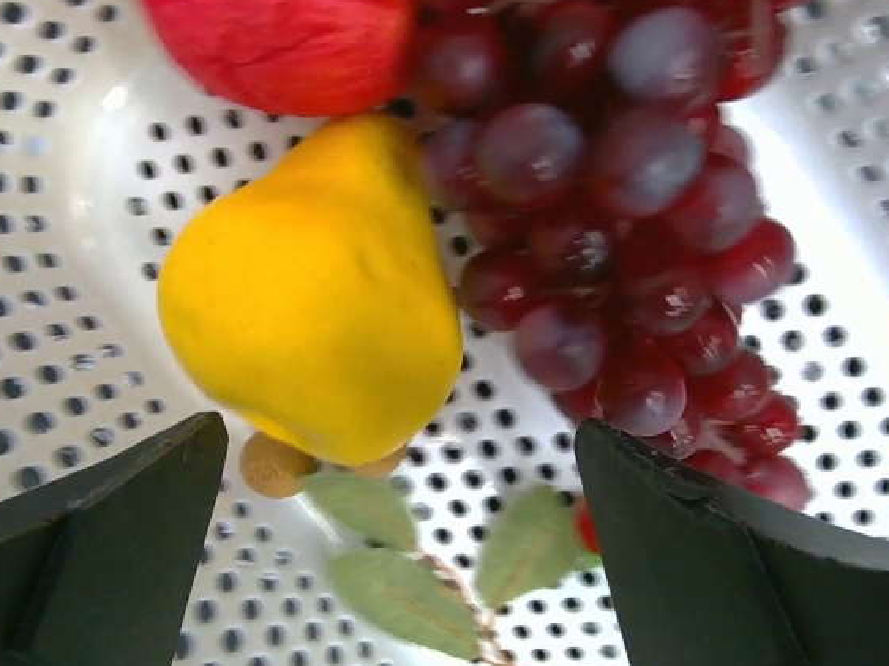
The left/right displacement of the larger yellow pear-shaped fruit relative to the tool tip is 20 millimeters left.
The lateral move that lines the hand up with the white basket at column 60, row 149 is 103 millimeters left.
The axial distance from the jaws to the white basket is 82 millimeters.
The approach-axis offset between the TCP and the larger yellow pear-shaped fruit is 10 millimeters.
